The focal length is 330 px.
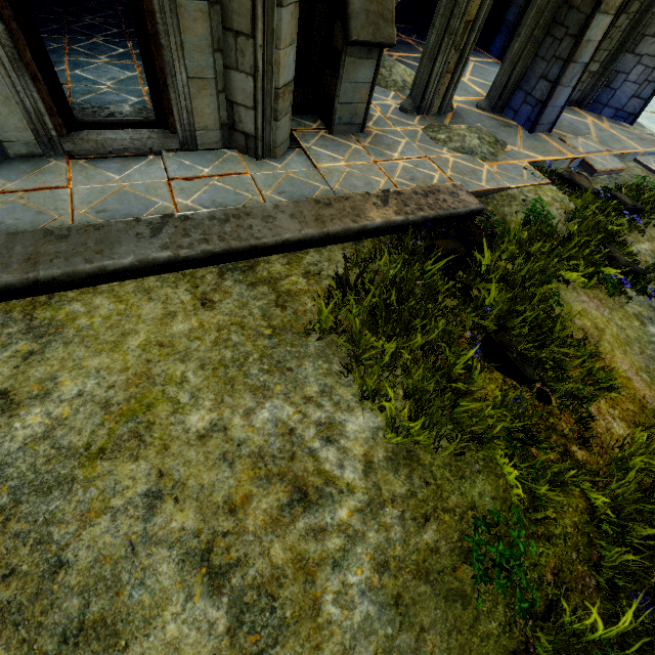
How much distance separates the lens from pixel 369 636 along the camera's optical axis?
1895 millimetres

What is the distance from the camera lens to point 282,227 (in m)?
3.99

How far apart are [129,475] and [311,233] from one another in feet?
9.97

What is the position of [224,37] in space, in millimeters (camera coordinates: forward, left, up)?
(3975, 1248, 3521)

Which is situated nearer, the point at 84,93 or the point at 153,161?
the point at 153,161

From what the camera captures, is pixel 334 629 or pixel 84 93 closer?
pixel 334 629

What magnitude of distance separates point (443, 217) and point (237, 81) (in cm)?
335

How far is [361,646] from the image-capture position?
1.87 meters

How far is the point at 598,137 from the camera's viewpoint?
795 centimetres

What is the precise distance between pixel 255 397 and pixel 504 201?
17.7 ft

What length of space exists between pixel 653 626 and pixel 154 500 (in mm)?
3183

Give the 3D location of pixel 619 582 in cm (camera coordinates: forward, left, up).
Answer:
(229, -205, -179)

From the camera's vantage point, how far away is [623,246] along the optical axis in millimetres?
5488

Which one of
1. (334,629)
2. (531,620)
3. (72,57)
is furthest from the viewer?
(72,57)

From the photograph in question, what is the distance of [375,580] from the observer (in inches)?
78.7

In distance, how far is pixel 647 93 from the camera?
331 inches

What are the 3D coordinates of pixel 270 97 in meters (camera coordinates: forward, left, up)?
(4.44, 0.77, 3.12)

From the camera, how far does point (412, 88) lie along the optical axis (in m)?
6.61

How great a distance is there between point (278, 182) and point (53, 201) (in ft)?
8.90

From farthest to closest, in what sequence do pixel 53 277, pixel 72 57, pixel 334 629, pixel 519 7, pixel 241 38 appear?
pixel 519 7
pixel 72 57
pixel 241 38
pixel 53 277
pixel 334 629

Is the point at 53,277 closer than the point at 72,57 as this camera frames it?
Yes

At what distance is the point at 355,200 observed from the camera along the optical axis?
15.0 ft

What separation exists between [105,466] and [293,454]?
4.20ft
